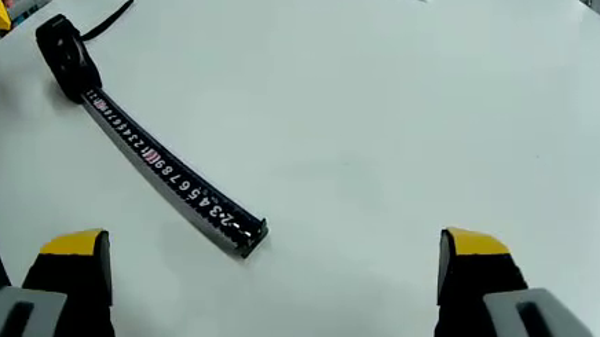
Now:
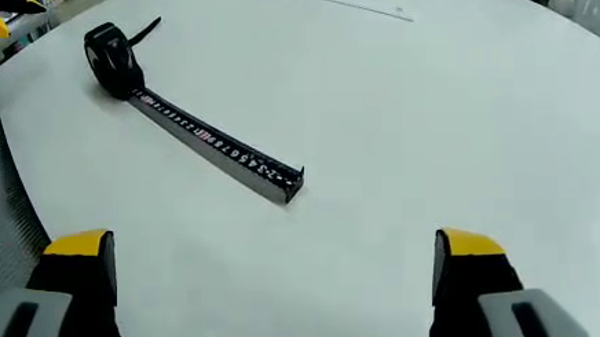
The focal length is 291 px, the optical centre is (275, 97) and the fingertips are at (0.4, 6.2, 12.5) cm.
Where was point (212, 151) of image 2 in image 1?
[158, 181]
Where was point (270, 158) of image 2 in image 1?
[226, 198]
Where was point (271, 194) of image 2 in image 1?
[228, 246]
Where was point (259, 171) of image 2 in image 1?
[211, 214]
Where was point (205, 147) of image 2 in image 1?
[151, 174]
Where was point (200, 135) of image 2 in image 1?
[147, 157]
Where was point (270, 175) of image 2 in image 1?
[225, 221]
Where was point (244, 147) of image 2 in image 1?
[196, 179]
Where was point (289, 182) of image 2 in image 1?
[248, 232]
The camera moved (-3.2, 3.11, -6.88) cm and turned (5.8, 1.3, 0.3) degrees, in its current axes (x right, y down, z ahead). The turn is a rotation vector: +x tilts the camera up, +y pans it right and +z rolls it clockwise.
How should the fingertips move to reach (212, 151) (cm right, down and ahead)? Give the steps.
In image 1: (158, 181)
Lens distortion: too large to triangulate
Depth ~ 25.5 cm
Right of the camera ~ -5.6 cm
Down from the camera ~ 4.9 cm
Offset = (right, down, depth) - fingertips = (-5.6, 4.9, 25.5) - (0.4, 6.2, 12.5) = (-6.0, -1.3, 13.0) cm
If I closed now, would that point be between the fingertips? no
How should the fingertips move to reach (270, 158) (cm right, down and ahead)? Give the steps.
In image 1: (226, 198)
Lens distortion: small
With the camera's turn undone = (226, 198) rotated by (-5.8, -1.3, -0.3) degrees = (218, 233)
Shift in y = 233 - 158 = 75 px
Pixels from centre = 233 - 97 = 136 px
Depth = (focal length * move down - pixels from centre * move ahead) / shift = (291 * 3.11 - 136 * (-6.88)) / 75 = (905.01 - (-935.68)) / 75 = 1840.69 / 75 = 24.5 cm
Right of the camera ~ -0.4 cm
Down from the camera ~ 5.3 cm
Offset = (right, down, depth) - fingertips = (-0.4, 5.3, 24.5) - (0.4, 6.2, 12.5) = (-0.8, -0.9, 12.0) cm
If I closed now, would that point be between the fingertips? no
